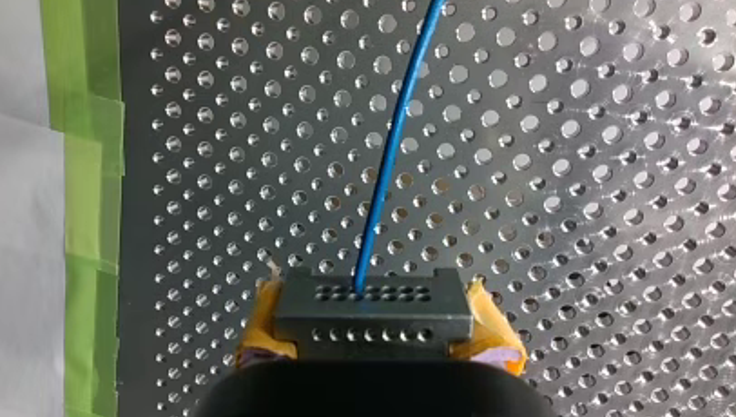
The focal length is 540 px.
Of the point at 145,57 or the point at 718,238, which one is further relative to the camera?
the point at 145,57

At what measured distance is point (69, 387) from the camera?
0.40 metres

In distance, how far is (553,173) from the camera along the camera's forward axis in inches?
11.35

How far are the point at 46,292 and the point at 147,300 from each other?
8.1 cm

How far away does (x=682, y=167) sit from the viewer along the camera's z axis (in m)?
0.28

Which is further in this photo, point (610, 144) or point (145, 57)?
point (145, 57)

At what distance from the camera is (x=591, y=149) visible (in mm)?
281

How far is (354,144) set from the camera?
30.5cm

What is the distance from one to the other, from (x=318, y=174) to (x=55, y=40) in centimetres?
17.5

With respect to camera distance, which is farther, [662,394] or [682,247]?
[662,394]

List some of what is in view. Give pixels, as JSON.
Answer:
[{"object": "dark connector", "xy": [374, 305]}, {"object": "blue cable", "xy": [390, 155]}]

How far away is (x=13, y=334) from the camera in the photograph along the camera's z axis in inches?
15.82

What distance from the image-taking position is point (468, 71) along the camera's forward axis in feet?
0.93

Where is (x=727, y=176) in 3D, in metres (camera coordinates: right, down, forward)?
(0.178, -0.016, 0.272)

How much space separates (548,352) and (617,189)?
102 mm

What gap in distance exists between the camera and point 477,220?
0.30 m

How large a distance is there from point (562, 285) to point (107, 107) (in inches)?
11.22

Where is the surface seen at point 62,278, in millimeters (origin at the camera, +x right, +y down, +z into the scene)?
(-210, 48, 374)
